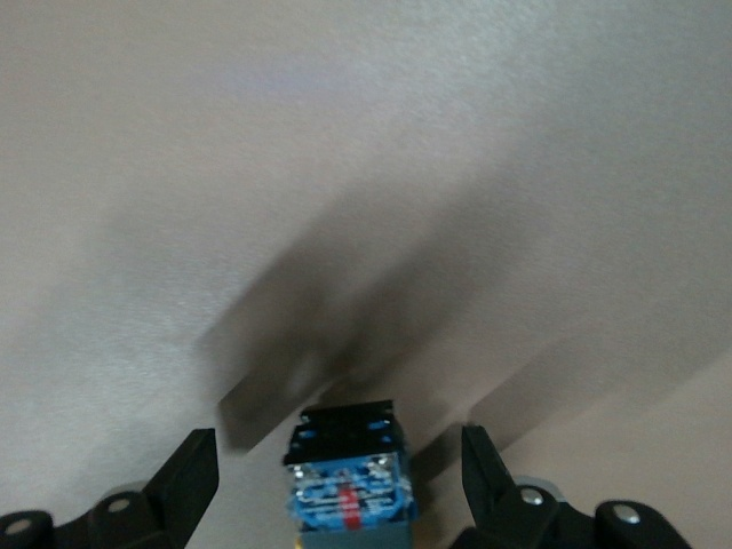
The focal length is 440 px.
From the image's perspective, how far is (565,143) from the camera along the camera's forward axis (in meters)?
0.127

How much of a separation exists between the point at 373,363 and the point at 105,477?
4.35 inches

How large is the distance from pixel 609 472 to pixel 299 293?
12.6 cm

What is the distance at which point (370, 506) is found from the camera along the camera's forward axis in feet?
0.409

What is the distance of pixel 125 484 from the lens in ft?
0.532

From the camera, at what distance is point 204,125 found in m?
0.129

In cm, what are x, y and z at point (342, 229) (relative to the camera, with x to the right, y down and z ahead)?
(-0.8, -1.4, 13.6)

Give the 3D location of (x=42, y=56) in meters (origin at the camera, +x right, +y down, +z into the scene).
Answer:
(-0.093, -0.063, 0.125)

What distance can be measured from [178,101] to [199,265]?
49 mm

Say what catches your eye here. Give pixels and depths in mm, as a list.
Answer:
- black-bodied button [344,482]: 124 mm

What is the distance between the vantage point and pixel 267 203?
0.134 metres

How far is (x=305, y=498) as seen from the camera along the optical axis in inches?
4.93

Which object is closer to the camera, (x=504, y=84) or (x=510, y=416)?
(x=504, y=84)

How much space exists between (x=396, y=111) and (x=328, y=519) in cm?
11.8

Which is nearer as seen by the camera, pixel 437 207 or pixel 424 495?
pixel 437 207

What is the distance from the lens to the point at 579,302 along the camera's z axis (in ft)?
0.456

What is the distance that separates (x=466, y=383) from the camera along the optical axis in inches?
5.82
